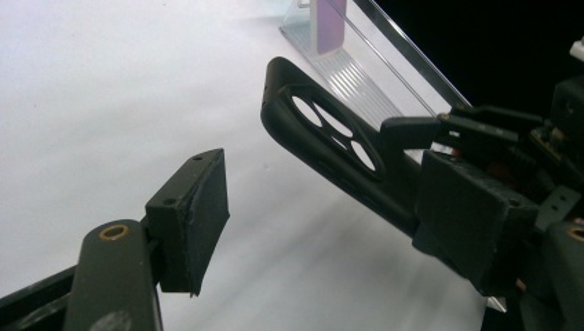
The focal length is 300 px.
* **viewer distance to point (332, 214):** 27.1 cm
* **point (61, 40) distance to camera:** 22.9 cm
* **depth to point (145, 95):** 24.0 cm
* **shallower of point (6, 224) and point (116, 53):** point (6, 224)
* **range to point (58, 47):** 22.5 cm
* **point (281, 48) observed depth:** 36.2 cm
